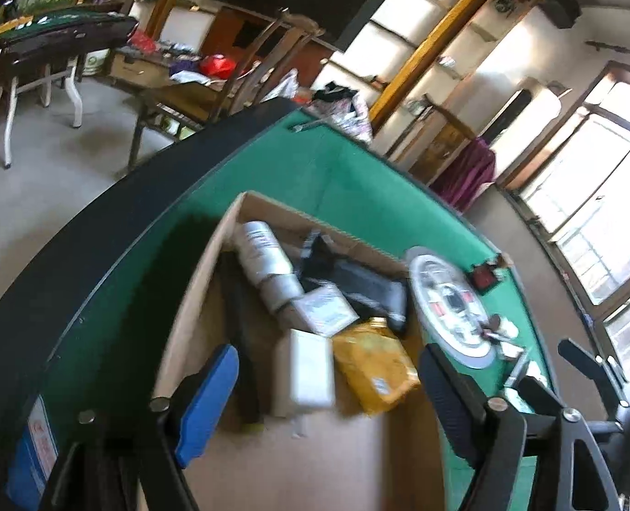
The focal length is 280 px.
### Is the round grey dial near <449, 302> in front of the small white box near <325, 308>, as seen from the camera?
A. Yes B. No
B. No

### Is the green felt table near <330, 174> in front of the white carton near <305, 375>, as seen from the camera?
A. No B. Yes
A. No

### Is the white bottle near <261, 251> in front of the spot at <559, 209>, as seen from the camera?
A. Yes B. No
A. Yes

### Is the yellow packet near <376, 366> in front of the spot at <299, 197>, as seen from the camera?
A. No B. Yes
B. Yes

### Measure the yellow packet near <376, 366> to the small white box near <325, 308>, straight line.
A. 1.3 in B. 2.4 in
B. 2.4 in

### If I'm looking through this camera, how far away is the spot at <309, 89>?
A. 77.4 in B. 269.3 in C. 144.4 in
A. 77.4 in

